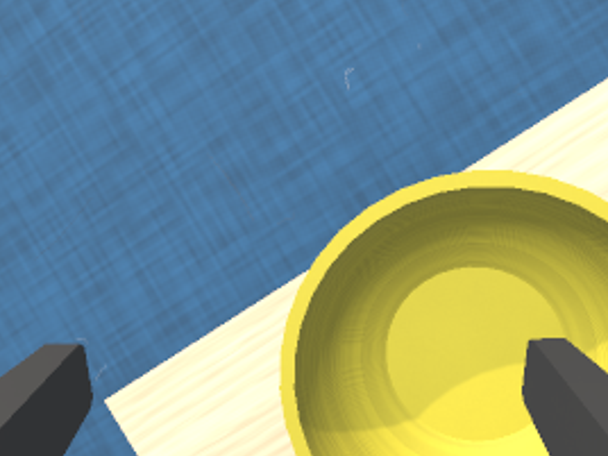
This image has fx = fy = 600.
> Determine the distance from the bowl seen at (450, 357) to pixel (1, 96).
Just about 13.5 centimetres.
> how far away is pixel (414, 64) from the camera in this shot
About 14.4 centimetres.
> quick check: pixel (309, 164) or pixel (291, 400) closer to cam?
Going with pixel (291, 400).
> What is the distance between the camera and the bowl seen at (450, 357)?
Roughly 13.6 centimetres from the viewpoint.
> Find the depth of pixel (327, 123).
About 14.8 centimetres.
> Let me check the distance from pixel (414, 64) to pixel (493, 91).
~2.0 centimetres
